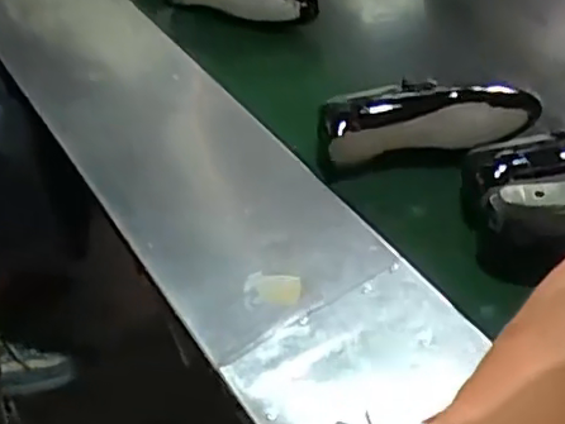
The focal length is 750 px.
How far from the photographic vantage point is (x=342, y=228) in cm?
82.9

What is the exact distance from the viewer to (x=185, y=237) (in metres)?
0.853

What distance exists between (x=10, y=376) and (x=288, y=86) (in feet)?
2.151

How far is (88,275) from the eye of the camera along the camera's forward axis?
1296 millimetres

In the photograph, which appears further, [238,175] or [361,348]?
[238,175]

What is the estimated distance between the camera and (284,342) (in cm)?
73.2

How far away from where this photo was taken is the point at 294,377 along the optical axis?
27.40 inches

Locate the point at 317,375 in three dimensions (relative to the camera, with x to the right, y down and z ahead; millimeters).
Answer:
(32, 151, 696)

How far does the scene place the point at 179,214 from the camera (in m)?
0.873

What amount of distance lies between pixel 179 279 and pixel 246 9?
53.7cm

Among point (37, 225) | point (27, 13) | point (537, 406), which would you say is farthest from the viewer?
point (27, 13)

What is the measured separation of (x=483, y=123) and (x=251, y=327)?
0.377 metres

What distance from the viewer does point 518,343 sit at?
34.8cm

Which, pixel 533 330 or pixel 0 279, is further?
pixel 0 279

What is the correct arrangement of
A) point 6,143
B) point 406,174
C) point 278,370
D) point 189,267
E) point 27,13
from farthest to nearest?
1. point 27,13
2. point 6,143
3. point 406,174
4. point 189,267
5. point 278,370

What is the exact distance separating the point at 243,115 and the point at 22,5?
0.605 meters

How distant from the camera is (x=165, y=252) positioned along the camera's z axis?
82.2 cm

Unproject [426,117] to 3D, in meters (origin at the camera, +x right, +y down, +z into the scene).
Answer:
(0.169, -0.111, 0.873)

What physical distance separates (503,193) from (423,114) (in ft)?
0.527

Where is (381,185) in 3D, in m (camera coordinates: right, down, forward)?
(0.123, -0.033, 0.927)

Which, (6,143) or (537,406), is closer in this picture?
(537,406)

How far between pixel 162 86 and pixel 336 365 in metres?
0.507

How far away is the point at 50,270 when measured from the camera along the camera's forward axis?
1250 mm
